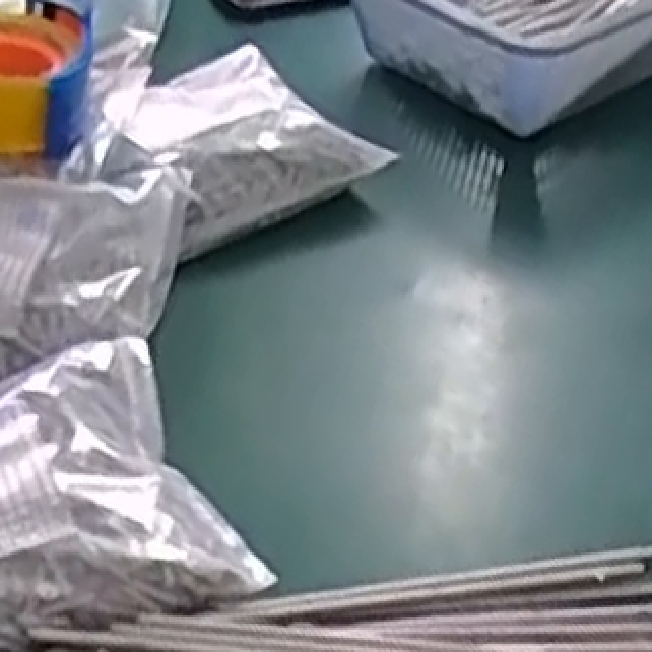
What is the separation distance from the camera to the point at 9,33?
0.898m

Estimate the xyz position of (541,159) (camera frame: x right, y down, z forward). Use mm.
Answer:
(144, -112, 967)

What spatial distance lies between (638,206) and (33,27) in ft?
1.316

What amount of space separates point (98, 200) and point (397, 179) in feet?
0.630

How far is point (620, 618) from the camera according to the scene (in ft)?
2.173

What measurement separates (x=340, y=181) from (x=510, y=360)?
0.176 m

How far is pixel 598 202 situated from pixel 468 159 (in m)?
0.103

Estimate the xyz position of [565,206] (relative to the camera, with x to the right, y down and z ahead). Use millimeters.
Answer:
(154, -77, 929)

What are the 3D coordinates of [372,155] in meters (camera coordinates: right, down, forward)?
(0.029, -0.107, 0.909)

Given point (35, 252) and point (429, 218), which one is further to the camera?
point (429, 218)

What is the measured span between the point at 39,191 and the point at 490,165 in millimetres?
305

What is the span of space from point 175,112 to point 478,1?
0.850 ft

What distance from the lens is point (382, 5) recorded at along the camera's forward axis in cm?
95.6

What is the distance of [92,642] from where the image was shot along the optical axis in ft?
2.096

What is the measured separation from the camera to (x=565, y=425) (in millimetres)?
768

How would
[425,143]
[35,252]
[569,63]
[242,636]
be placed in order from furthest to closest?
1. [425,143]
2. [569,63]
3. [35,252]
4. [242,636]

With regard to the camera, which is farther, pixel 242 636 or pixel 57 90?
pixel 57 90

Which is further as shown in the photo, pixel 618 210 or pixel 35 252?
pixel 618 210

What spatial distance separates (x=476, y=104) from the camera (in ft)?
3.168

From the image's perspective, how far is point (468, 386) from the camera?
79.6 centimetres

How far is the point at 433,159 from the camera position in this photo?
1.025m

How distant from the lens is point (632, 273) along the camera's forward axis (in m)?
0.889

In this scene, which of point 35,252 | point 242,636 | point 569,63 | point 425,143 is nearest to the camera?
point 242,636
